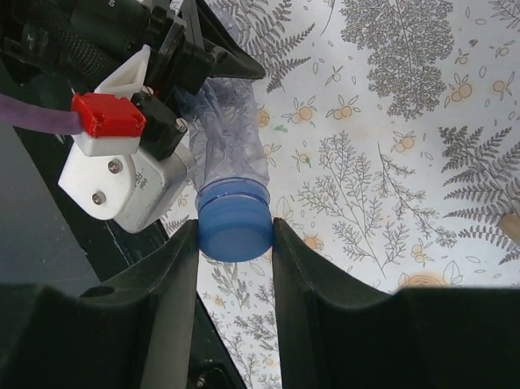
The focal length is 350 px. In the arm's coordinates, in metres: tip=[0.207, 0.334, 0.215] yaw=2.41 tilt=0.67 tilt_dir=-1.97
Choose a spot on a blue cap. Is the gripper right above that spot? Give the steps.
Blue cap: pixel (233, 226)
Going straight down, the gripper lands at: (236, 226)
Offset right in the picture ~ 0.004 m
Offset up in the picture ~ 0.006 m
Picture right, in the arm's axes = (cos(yaw), sin(yaw)) = (cos(2.41), sin(2.41)) = (-0.744, 0.668)
Picture up, in the arm's axes = (-sin(yaw), cos(yaw)) = (-0.668, -0.744)
Move = offset right * picture right + offset up * picture up = 0.004 * (-0.744, 0.668) + 0.006 * (-0.668, -0.744) = (-0.007, -0.002) m
Target = tip + move = (0.207, 0.334) + (-0.007, -0.002) = (0.200, 0.332) m
Length of the move = sqrt((-0.007)**2 + (-0.002)**2) = 0.007 m
Lined up (within 0.02 m)? 0.007 < 0.02, so yes
